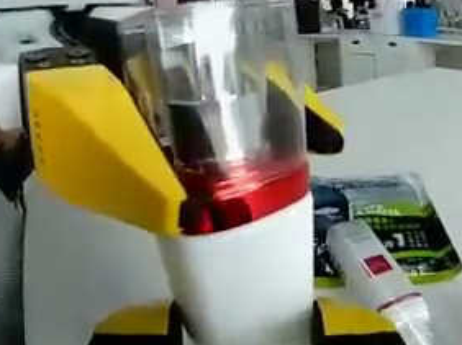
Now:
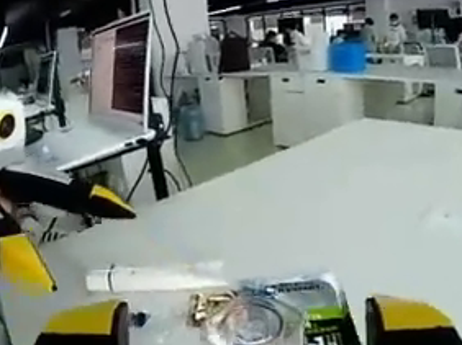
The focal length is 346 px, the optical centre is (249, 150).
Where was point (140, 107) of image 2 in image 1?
hidden
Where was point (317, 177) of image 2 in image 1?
[389, 103]
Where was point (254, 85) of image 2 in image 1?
[324, 51]
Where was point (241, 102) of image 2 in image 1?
[311, 66]
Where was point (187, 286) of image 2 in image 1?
hidden
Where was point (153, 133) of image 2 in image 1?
hidden
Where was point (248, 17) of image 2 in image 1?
out of view
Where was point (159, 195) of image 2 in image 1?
hidden
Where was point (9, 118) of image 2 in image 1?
moved
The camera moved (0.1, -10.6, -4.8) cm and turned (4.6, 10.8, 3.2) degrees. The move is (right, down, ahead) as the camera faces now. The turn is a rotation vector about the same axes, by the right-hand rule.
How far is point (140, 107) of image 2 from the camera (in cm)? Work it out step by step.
Same point in image 1: hidden, so can't triangulate
Depth by eye ≈ 64.5 cm
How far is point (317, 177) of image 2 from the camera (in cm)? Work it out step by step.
Same point in image 1: (389, 103)
Lens distortion: too large to triangulate
Depth by eye ≈ 70.9 cm
